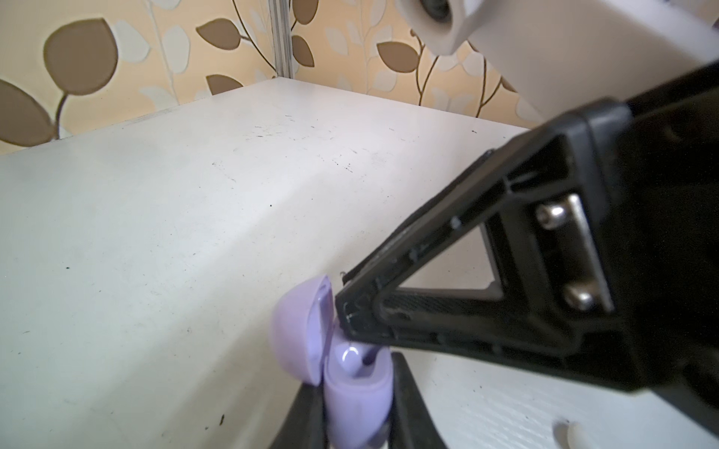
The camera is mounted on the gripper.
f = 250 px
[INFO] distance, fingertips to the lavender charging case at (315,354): 2.2cm
